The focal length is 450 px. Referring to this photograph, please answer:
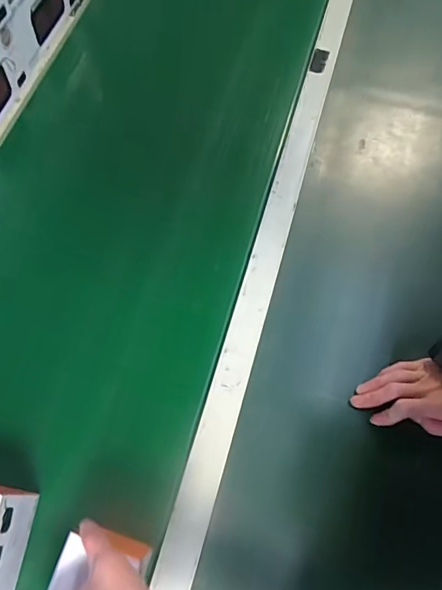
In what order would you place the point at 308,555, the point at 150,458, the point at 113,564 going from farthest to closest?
the point at 150,458
the point at 308,555
the point at 113,564

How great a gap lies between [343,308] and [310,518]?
317mm

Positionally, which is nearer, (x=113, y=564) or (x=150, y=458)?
(x=113, y=564)

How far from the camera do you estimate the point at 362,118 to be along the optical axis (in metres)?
0.700

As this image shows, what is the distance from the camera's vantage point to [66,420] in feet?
1.924

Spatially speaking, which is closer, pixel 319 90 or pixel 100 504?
pixel 100 504

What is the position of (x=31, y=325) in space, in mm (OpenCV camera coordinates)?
(-265, 44, 604)

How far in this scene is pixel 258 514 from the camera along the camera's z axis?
56.3cm

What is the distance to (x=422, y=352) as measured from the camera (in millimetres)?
712

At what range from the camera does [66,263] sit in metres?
0.659

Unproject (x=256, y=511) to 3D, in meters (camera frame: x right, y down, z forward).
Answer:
(0.043, 0.275, 0.565)

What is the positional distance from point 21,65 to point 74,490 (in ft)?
1.994

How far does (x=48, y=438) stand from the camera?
1.873 feet

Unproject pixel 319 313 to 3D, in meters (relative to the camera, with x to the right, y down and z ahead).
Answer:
(0.153, 0.033, 0.732)

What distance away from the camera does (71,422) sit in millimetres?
587

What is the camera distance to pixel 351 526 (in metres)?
0.552

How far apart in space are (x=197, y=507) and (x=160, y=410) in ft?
0.555

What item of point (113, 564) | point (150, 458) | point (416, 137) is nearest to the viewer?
point (113, 564)

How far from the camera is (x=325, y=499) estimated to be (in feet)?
1.868

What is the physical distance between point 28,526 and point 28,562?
96mm

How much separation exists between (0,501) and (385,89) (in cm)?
77.7

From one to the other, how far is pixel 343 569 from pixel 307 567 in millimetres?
41

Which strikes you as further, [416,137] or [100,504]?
[416,137]
